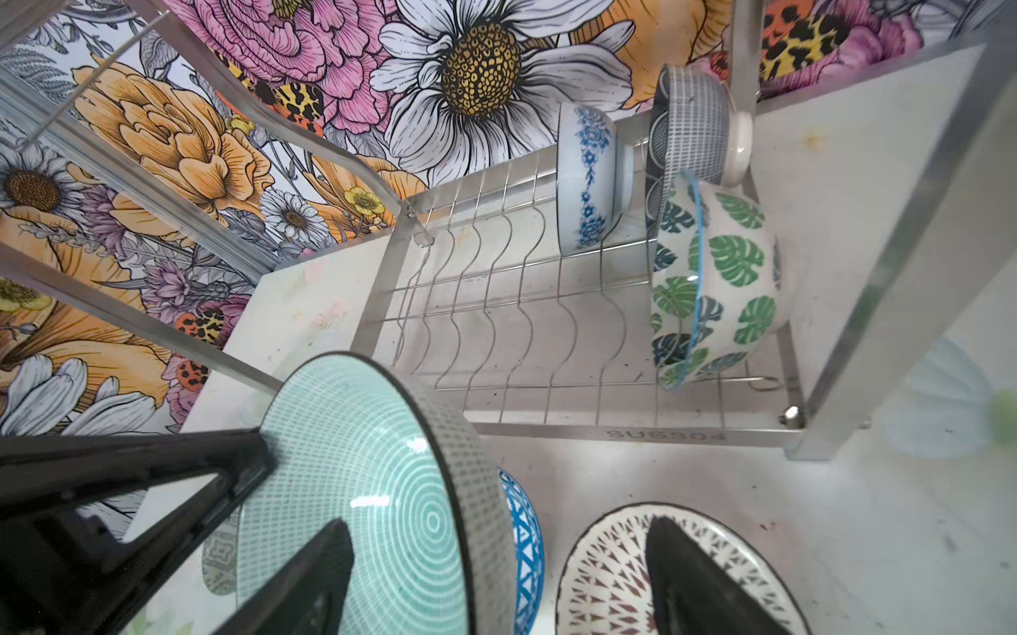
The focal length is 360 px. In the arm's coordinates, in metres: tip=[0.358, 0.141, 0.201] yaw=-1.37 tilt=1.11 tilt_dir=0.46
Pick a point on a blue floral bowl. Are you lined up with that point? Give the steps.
Blue floral bowl: pixel (595, 160)
Where the gripper would land, going straight down: (494, 540)
Error right in the image ≈ 0.046 m
Error up in the image ≈ 0.234 m
Image right, in the arm's axes = (cos(yaw), sin(yaw)) = (cos(-1.37), sin(-1.37)) = (0.199, -0.980)
Image up, in the arm's axes = (-sin(yaw), cos(yaw)) = (0.980, 0.199)
Move = error right × image right + error up × image up = 0.046 × (0.199, -0.980) + 0.234 × (0.980, 0.199) = (0.238, 0.001) m
Goal = tip + move = (0.358, 0.141) + (0.238, 0.001) = (0.596, 0.142) m
Distance to move = √(0.238² + 0.001²) = 0.238 m
Lined up (within 0.02 m)? 0.238 ≥ 0.02, so no
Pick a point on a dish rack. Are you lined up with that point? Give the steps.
Dish rack: pixel (492, 336)
Where the gripper would land, going straight down: (494, 540)
Error right in the image ≈ -0.078 m
Error up in the image ≈ 0.171 m
Image right, in the arm's axes = (cos(yaw), sin(yaw)) = (cos(-1.37), sin(-1.37)) = (0.199, -0.980)
Image up, in the arm's axes = (-sin(yaw), cos(yaw)) = (0.980, 0.199)
Move = error right × image right + error up × image up = -0.078 × (0.199, -0.980) + 0.171 × (0.980, 0.199) = (0.152, 0.110) m
Goal = tip + move = (0.358, 0.141) + (0.152, 0.110) = (0.510, 0.251) m
Distance to move = √(0.152² + 0.110²) = 0.188 m
Lined up (within 0.02 m)? 0.188 ≥ 0.02, so no
